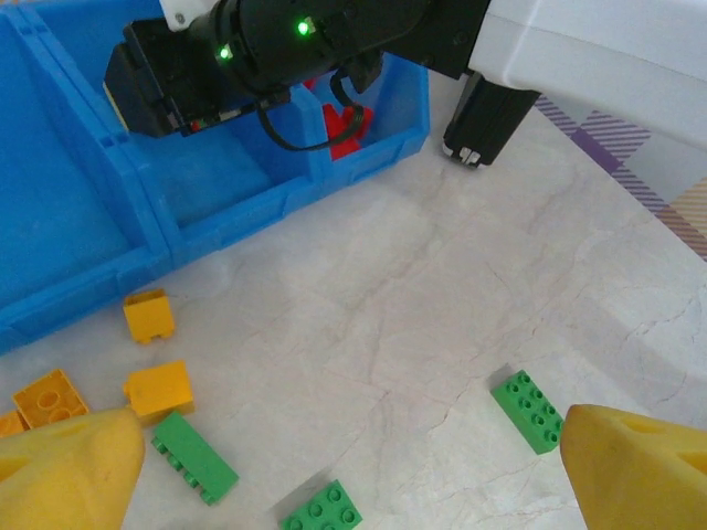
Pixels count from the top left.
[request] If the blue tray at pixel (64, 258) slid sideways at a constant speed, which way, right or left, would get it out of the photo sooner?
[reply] left
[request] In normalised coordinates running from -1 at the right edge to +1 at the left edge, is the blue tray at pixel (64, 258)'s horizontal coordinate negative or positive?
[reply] positive
